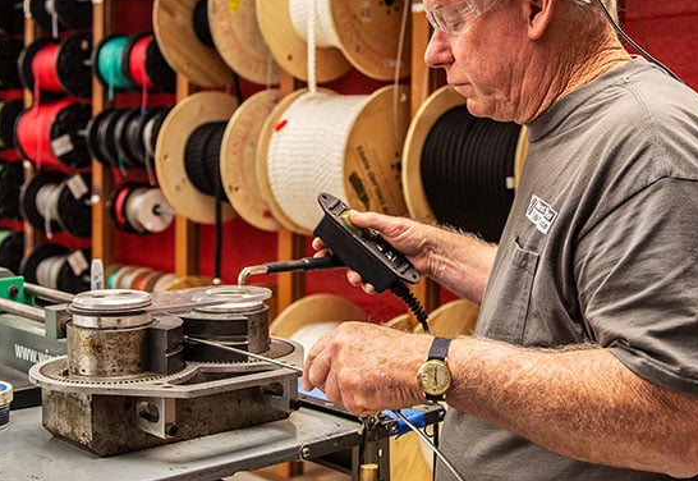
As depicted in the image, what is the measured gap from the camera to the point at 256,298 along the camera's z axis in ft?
6.36

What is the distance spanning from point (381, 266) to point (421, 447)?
1756mm

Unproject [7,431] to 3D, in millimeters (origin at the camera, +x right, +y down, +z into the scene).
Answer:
(-623, 348, 1868)

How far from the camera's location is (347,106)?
4.01 m

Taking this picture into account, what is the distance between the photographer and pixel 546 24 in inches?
62.5

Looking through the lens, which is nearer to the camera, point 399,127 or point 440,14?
point 440,14

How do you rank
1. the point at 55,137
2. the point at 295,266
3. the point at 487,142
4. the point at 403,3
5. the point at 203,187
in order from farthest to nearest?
the point at 55,137 > the point at 203,187 > the point at 403,3 > the point at 487,142 > the point at 295,266

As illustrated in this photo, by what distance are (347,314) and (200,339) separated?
8.71 feet

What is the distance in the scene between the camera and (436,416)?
198 centimetres

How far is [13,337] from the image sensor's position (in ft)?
7.35

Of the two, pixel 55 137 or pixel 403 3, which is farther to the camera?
pixel 55 137

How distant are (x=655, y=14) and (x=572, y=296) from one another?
2.63 m

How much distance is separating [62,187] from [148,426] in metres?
4.38

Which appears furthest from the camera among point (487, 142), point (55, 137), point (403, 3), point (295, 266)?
point (55, 137)

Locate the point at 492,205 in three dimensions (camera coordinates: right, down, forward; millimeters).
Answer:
(492, -120, 3408)

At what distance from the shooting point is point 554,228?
59.6 inches

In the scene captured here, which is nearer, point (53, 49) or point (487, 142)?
point (487, 142)

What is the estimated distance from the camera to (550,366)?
1376 mm

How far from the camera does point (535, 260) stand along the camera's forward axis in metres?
1.57

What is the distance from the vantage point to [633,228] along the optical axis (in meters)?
1.35

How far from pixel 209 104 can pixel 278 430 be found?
3.36 m

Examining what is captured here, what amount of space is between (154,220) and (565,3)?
13.7 ft

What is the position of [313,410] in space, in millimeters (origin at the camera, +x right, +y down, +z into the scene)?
(-68, 330, 1973)
